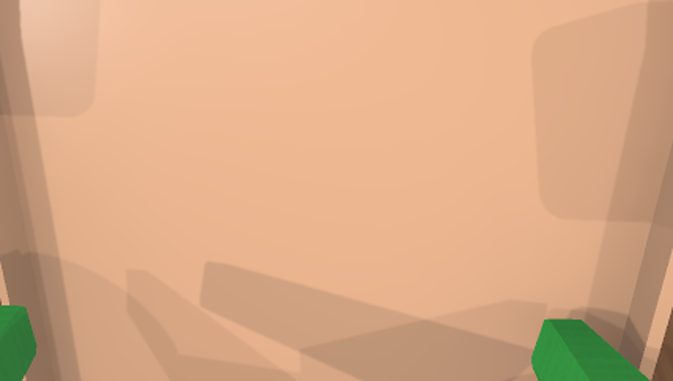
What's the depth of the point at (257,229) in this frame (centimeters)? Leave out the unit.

12.7

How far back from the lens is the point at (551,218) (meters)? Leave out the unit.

0.115

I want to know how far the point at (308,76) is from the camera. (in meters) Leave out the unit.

0.113

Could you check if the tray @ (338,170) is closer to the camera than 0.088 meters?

No

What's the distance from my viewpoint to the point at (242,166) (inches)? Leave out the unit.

4.8

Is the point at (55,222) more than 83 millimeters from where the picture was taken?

Yes

